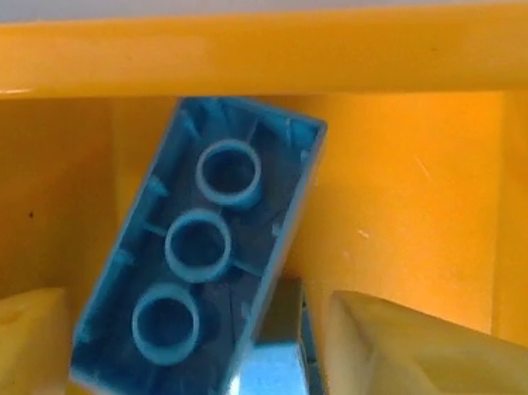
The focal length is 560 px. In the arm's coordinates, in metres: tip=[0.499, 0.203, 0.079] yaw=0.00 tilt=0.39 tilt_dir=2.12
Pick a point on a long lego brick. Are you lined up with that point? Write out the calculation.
Long lego brick: at (196, 261)
Where the gripper would land: (206, 298)
Error right in the image ≈ -0.003 m
Error up in the image ≈ 0.005 m
Image right, in the arm's axes = (cos(yaw), sin(yaw)) = (cos(0.00), sin(0.00)) = (1.000, 0.000)
Image up, in the arm's axes = (-sin(yaw), cos(yaw)) = (0.000, 1.000)
Move = error right · image right + error up · image up = -0.003 · (1.000, 0.000) + 0.005 · (0.000, 1.000) = (-0.003, 0.005) m
Target = tip + move = (0.499, 0.203) + (-0.003, 0.005) = (0.496, 0.208) m
Length of the move = √((-0.003)² + 0.005²) = 0.006 m
Lined up (within 0.02 m)? 0.006 < 0.02, so yes
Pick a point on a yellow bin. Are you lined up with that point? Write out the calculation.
Yellow bin: at (167, 55)
Where the gripper would land: (206, 298)
Error right in the image ≈ 0.000 m
Error up in the image ≈ 0.045 m
Image right, in the arm's axes = (cos(yaw), sin(yaw)) = (cos(0.00), sin(0.00)) = (1.000, 0.000)
Image up, in the arm's axes = (-sin(yaw), cos(yaw)) = (0.000, 1.000)
Move = error right · image right + error up · image up = 0.000 · (1.000, 0.000) + 0.045 · (0.000, 1.000) = (0.000, 0.045) m
Target = tip + move = (0.499, 0.203) + (0.000, 0.045) = (0.499, 0.248) m
Length of the move = √(0.000² + 0.045²) = 0.045 m
Lined up (within 0.02 m)? 0.045 ≥ 0.02, so no
